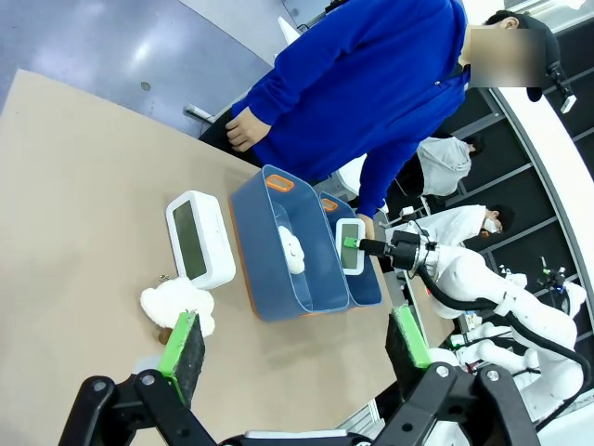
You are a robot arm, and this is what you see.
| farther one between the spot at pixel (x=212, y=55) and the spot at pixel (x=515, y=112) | The spot at pixel (x=515, y=112) |
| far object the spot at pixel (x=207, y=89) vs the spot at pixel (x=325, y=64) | The spot at pixel (x=207, y=89) |
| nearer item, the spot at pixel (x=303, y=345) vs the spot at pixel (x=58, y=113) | The spot at pixel (x=58, y=113) |
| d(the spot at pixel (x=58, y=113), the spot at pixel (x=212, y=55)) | 2.39 metres |
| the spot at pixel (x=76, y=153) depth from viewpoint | 0.38 metres |
